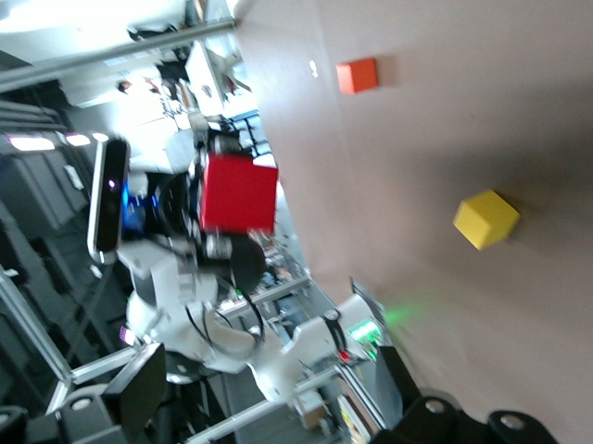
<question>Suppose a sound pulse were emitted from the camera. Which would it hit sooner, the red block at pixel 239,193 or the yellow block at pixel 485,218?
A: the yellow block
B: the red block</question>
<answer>B</answer>
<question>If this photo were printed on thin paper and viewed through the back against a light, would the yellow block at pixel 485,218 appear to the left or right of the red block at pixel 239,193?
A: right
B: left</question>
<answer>B</answer>
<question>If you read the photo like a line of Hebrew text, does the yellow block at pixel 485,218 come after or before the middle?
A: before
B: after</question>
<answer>A</answer>
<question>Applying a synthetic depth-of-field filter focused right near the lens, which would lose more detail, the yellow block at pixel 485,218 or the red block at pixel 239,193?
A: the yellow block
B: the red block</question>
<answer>A</answer>
